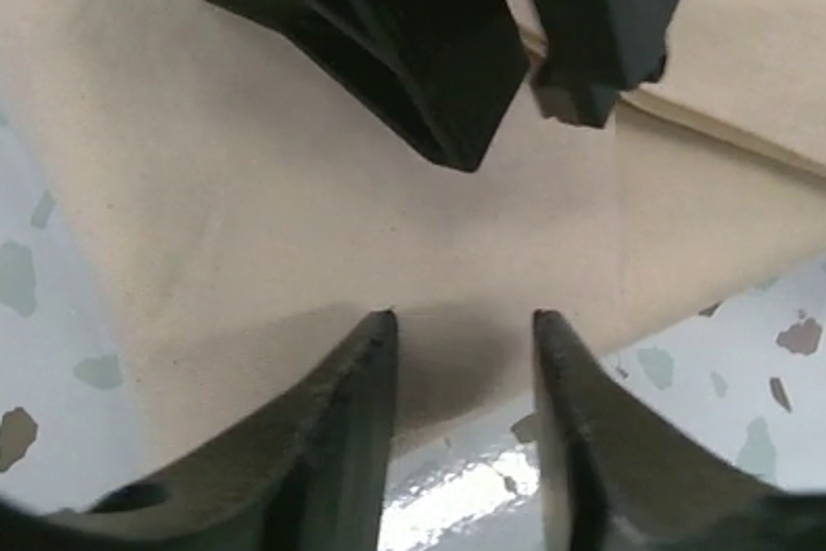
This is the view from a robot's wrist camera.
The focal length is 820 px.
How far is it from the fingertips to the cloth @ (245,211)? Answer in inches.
2.0 inches

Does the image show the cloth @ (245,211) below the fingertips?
no

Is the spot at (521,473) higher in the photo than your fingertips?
no

